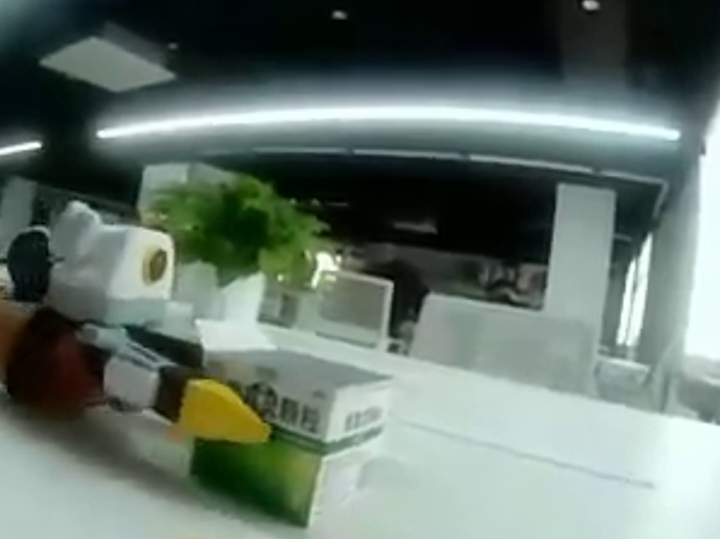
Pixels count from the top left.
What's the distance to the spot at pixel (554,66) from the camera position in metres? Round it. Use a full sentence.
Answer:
The picture puts the spot at pixel (554,66) at a depth of 3.3 m.
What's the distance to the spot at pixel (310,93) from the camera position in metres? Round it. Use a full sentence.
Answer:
The picture puts the spot at pixel (310,93) at a depth of 4.1 m.
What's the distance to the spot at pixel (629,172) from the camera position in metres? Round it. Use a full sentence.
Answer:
The picture puts the spot at pixel (629,172) at a depth of 4.4 m.
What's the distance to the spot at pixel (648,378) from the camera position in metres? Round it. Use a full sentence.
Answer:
The picture puts the spot at pixel (648,378) at a depth of 2.5 m.
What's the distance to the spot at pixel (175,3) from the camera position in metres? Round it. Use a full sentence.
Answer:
The picture puts the spot at pixel (175,3) at a depth of 3.0 m.
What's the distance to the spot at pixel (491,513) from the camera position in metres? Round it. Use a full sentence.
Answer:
The picture puts the spot at pixel (491,513) at a depth of 0.3 m.
